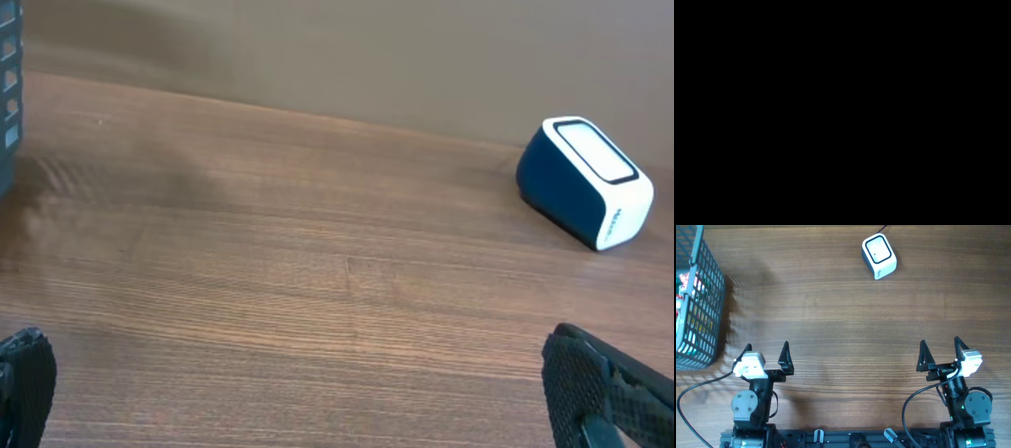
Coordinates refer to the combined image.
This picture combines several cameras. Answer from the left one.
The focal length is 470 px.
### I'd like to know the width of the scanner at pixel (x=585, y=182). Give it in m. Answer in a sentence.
The scanner at pixel (x=585, y=182) is roughly 0.133 meters across.

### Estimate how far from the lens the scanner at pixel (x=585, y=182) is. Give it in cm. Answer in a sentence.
The scanner at pixel (x=585, y=182) has a depth from the camera of 44.0 centimeters.

